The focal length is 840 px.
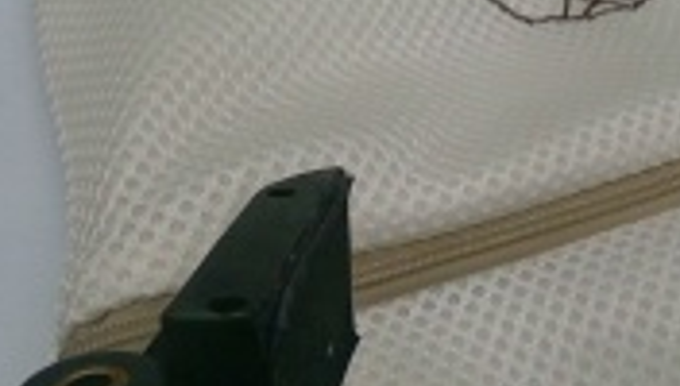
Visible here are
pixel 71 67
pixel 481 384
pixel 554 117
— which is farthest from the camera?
pixel 71 67

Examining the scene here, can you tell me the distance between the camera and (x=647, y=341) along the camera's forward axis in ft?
0.485

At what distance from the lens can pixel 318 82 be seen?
195 mm

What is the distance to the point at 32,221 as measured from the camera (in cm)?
19.3

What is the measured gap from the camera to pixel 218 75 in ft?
0.648

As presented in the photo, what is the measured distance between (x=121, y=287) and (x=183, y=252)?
1.2cm

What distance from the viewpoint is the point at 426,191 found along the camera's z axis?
16.7cm

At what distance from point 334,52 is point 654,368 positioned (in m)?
0.105

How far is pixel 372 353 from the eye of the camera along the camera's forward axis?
154mm

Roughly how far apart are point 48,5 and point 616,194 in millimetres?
159

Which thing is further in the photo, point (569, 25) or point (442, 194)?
point (569, 25)

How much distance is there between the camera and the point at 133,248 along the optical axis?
6.40 inches

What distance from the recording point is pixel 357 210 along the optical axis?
16.5 centimetres

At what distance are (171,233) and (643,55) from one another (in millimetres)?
117

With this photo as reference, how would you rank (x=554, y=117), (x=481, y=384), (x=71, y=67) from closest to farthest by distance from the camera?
(x=481, y=384) → (x=554, y=117) → (x=71, y=67)

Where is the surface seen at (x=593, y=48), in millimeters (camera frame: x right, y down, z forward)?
(63, -36, 202)

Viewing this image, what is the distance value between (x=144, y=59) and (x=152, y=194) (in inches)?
1.73

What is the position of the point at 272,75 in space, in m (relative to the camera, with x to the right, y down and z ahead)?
(-0.015, -0.027, 0.197)

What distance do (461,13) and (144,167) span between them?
8.7cm

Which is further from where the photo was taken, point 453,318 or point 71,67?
point 71,67

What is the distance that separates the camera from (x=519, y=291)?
0.523ft

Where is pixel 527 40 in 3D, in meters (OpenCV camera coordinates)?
(0.047, -0.038, 0.206)

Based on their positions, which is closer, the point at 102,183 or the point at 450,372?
the point at 450,372
